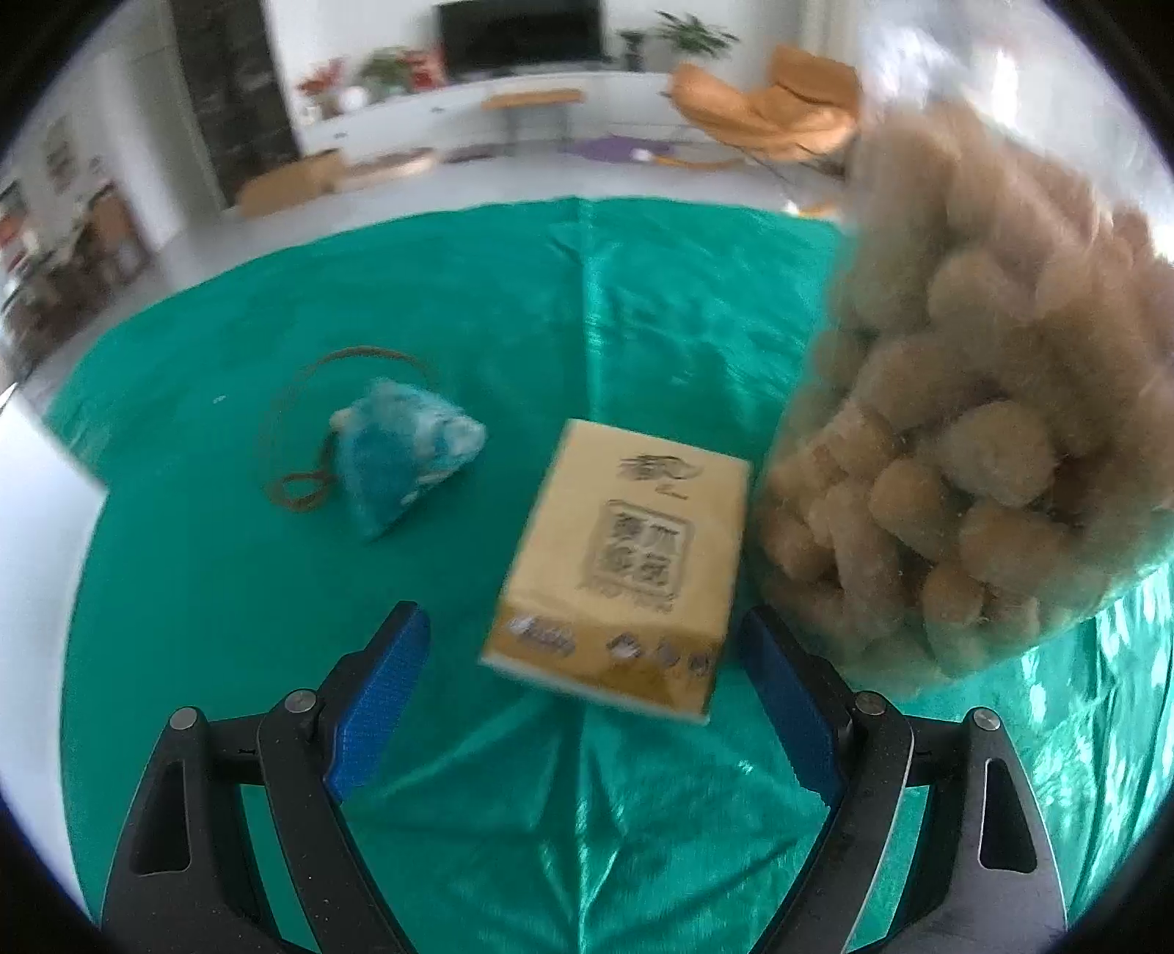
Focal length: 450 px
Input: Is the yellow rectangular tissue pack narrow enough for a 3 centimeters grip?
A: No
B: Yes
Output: A
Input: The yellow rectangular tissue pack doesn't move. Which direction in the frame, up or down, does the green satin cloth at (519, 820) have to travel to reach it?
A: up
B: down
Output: A
